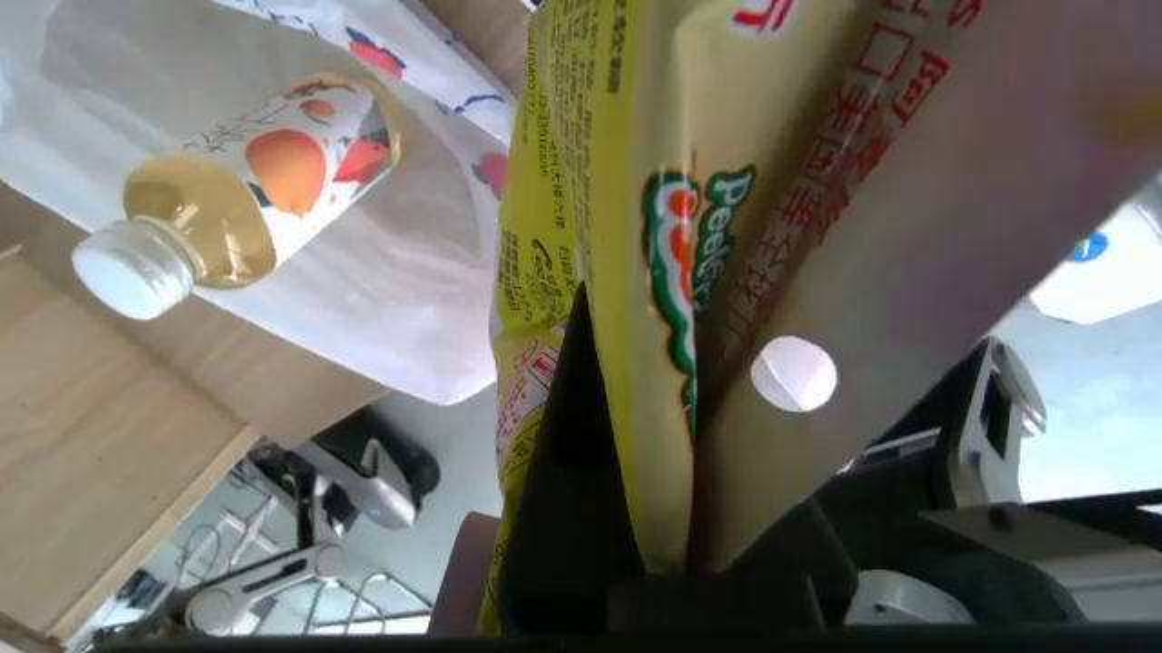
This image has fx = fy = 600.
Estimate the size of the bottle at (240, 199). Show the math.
Actual size ~ 18.2 cm
Opposite edges: (84, 283), (398, 115)
Size in the image = sqrt((398 - 84)**2 + (283 - 115)**2) = 356 px
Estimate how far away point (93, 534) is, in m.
0.56
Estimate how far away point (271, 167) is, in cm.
27.7
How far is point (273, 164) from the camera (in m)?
0.28
